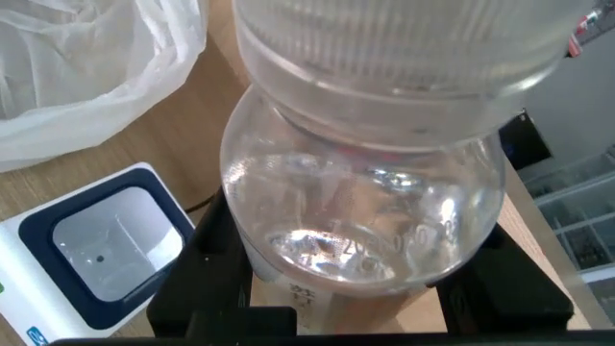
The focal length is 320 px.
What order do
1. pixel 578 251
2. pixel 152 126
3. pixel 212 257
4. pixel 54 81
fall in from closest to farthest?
pixel 212 257
pixel 54 81
pixel 152 126
pixel 578 251

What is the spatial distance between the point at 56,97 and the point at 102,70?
2.00 inches

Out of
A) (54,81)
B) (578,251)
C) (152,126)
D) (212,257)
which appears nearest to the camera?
(212,257)

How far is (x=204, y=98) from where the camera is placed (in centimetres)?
41.7

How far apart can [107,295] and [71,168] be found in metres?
0.131

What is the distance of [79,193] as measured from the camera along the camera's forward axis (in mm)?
207

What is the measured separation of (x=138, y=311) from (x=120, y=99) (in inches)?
5.61

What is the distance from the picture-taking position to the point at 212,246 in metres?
0.081

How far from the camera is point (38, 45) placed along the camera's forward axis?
283 mm

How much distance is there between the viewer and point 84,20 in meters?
0.306

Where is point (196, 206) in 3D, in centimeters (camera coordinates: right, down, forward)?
(-11.4, 3.7, 33.3)

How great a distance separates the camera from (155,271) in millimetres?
218

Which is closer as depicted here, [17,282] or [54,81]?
[17,282]

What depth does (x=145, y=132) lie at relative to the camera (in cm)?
33.5

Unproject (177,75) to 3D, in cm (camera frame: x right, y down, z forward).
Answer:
(-10.6, -8.0, 26.2)

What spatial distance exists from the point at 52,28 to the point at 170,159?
158 millimetres

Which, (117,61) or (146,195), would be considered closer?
(146,195)

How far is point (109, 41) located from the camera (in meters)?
0.317

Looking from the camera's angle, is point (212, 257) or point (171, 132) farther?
point (171, 132)

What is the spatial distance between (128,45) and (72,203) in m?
0.194

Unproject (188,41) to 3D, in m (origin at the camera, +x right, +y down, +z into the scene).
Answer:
(-0.102, -0.114, 0.275)

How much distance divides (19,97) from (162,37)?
0.126m

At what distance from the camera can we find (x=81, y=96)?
0.288 metres
